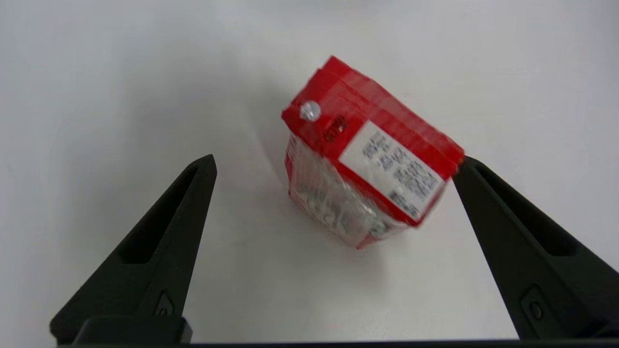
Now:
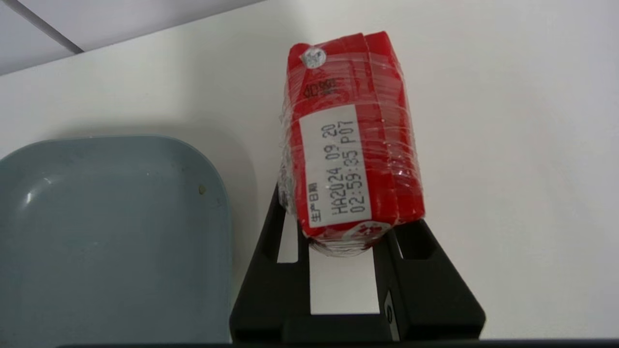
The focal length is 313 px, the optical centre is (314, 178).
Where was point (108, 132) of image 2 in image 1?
out of view
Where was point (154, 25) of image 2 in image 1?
out of view
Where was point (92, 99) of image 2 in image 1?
out of view
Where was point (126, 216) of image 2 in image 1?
out of view
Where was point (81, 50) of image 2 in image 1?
out of view
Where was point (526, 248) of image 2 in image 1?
out of view
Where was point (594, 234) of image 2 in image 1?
out of view
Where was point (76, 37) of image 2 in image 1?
out of view
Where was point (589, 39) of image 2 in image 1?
out of view
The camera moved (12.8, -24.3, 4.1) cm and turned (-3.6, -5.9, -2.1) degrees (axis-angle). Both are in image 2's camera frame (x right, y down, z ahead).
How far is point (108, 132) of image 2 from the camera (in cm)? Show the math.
Match in image 1: out of view, so can't triangulate
Depth ≈ 18.9 cm
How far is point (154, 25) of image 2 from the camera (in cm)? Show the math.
Match in image 1: out of view, so can't triangulate
Depth ≈ 20.1 cm
